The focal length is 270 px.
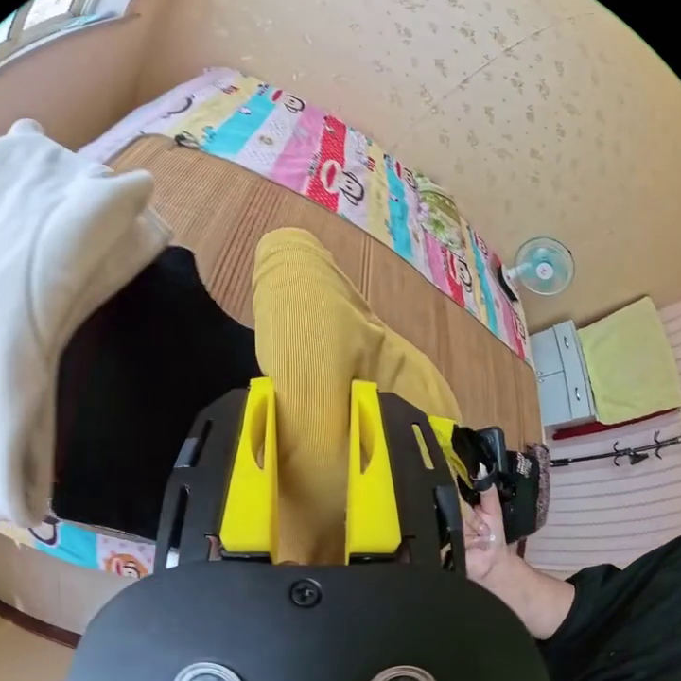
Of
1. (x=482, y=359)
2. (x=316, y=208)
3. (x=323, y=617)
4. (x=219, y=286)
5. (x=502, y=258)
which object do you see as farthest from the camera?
(x=502, y=258)

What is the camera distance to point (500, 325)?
3.802 ft

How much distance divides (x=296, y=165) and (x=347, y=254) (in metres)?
0.33

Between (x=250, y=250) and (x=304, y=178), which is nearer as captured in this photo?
(x=250, y=250)

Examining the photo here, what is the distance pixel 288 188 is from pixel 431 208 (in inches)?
28.12

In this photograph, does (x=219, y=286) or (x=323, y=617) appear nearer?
(x=323, y=617)

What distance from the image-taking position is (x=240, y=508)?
5.9cm

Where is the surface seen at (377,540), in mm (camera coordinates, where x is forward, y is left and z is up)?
(56, -11, -50)

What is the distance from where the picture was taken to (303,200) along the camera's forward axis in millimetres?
642

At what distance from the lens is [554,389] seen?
1739 mm

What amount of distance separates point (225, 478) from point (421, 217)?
1191 mm

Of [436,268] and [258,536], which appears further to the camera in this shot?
[436,268]

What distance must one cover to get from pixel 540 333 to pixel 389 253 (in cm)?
201.4

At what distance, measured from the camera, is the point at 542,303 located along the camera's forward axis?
5.807ft

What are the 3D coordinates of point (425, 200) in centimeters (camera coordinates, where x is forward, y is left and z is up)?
(109.4, -37.8, 62.7)

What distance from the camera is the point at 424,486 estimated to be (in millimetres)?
71

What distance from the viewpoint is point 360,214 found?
0.77 m

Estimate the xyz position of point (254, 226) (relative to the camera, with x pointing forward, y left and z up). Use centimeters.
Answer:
(52.3, 17.3, 24.4)

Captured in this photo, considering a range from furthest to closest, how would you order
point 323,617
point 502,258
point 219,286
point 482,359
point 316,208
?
point 502,258 → point 482,359 → point 316,208 → point 219,286 → point 323,617

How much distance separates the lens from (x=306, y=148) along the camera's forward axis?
0.76 meters

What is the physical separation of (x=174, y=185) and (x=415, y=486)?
2.106 ft

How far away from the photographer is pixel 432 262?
0.96m

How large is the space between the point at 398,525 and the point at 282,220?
2.048 ft
